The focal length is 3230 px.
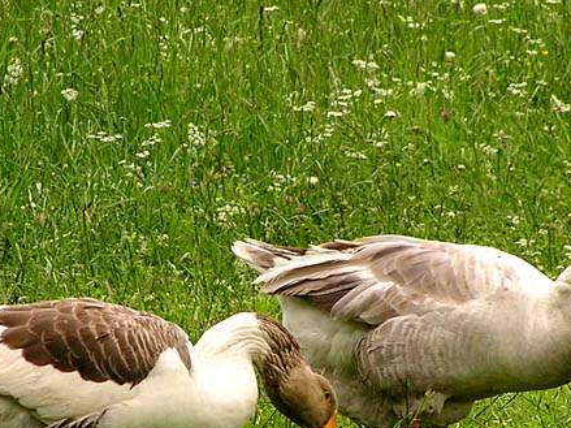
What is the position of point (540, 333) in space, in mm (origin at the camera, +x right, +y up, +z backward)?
(1330, -624, -16823)

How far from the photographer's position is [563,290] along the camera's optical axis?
55.5 feet

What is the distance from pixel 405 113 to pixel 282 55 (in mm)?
1207

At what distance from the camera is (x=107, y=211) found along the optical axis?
21.9 m

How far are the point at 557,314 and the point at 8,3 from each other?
30.2 ft

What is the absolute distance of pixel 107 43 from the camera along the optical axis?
81.5 ft

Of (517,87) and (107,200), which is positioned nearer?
(107,200)

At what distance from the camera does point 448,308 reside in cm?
1731

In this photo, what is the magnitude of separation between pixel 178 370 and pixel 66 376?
1.90 feet

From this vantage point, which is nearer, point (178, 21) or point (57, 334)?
point (57, 334)

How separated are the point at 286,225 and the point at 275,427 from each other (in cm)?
449

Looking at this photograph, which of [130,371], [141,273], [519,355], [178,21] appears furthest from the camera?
[178,21]

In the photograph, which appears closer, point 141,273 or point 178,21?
point 141,273

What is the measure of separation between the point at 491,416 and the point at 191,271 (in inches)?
118

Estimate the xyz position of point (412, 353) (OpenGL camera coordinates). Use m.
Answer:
(0.69, -0.75, -17.44)

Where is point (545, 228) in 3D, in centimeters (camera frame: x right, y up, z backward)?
(187, -10, -2319)

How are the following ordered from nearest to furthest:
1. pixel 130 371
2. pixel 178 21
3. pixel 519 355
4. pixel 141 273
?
pixel 130 371 → pixel 519 355 → pixel 141 273 → pixel 178 21

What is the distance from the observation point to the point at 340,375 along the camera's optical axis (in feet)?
60.2

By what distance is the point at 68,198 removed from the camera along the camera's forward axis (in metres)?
21.9

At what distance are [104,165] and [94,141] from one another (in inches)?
19.8

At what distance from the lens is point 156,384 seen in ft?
47.3

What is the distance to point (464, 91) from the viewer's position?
87.5 feet

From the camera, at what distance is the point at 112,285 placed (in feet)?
68.9
